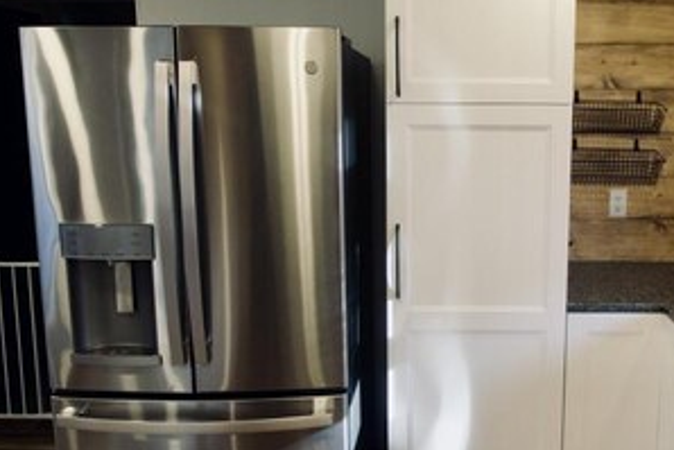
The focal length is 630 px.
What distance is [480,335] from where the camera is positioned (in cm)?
204

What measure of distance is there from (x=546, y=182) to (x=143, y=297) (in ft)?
4.18

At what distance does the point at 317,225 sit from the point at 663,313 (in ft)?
3.77

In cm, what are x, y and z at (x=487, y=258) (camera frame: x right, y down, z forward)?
(50, 11, 199)

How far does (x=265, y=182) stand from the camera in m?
1.88

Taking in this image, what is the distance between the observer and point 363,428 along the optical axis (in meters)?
2.53

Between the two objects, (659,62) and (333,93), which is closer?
(333,93)

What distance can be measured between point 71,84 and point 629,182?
1.97 m

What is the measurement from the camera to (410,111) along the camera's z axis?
1952 mm

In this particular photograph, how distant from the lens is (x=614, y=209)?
7.85 feet

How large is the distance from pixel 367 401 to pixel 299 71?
1506mm

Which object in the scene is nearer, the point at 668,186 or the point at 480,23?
the point at 480,23

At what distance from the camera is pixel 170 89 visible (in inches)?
72.5

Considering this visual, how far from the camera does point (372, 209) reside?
2.63m

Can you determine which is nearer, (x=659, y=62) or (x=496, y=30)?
(x=496, y=30)

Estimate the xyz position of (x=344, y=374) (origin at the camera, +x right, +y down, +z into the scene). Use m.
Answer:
(0.04, 0.46, 2.00)

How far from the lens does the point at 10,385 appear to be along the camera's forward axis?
3497 mm

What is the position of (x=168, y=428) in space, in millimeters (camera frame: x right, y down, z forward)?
(-478, 605, 2057)

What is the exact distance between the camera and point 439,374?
2.09 meters

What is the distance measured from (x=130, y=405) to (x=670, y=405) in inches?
66.2

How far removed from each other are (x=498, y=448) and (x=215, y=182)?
128 cm
